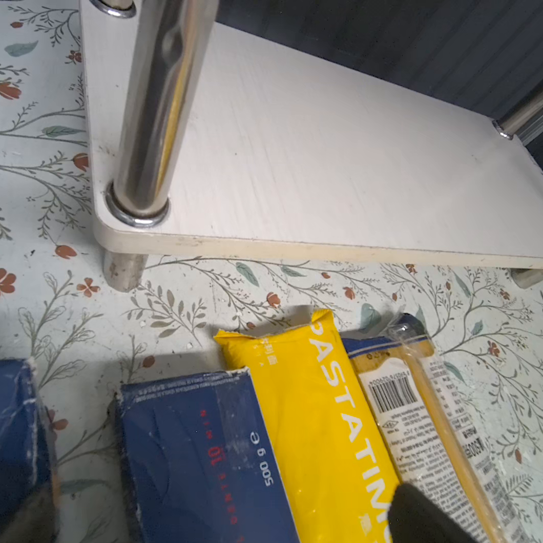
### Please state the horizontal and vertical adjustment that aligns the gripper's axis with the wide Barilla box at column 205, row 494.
Move the gripper 0.5 cm left and 4.4 cm down.

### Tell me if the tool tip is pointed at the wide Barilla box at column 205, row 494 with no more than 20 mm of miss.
no

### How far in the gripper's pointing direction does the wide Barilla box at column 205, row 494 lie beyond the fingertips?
3.7 cm from the fingertips.

